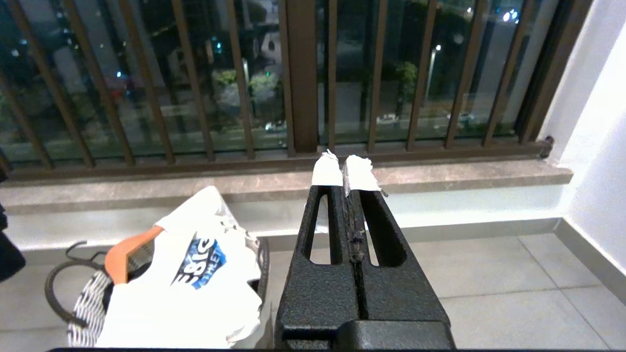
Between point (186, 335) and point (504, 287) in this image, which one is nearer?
point (186, 335)

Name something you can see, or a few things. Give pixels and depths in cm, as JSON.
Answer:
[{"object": "laundry basket", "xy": [86, 306], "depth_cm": 61.7}, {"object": "T-shirt", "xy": [193, 276], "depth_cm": 64.0}]

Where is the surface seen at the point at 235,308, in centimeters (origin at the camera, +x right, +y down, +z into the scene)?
(-13.0, 22.3, 54.1)

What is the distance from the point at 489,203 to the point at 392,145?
38.0 cm

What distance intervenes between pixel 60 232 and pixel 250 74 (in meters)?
0.81

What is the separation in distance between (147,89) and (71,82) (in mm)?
205

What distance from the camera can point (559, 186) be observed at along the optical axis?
1026 mm

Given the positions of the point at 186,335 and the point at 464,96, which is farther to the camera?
the point at 464,96

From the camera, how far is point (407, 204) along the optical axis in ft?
3.42

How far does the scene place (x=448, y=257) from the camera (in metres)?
1.06

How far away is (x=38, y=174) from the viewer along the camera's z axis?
982 millimetres

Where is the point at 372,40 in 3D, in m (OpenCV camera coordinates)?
(0.158, -0.364, 0.857)

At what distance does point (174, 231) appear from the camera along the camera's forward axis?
2.390ft

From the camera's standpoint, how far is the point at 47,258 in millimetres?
1082

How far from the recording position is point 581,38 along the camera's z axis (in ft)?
2.86

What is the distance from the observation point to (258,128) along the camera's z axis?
1002mm

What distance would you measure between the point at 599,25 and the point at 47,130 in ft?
5.13

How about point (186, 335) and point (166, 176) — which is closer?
point (186, 335)
